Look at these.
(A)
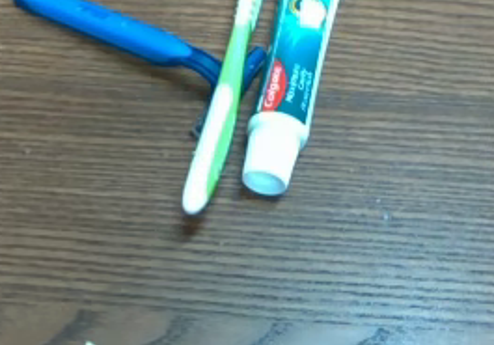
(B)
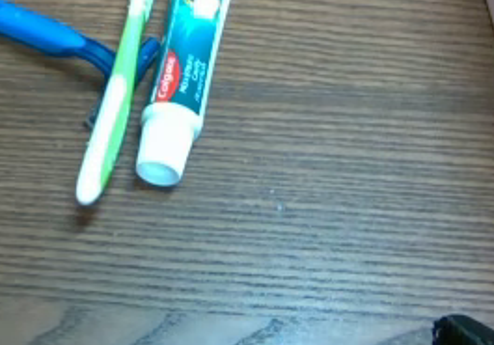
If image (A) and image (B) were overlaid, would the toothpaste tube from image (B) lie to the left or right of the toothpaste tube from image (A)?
Left.
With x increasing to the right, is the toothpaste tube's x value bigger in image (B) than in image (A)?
No.
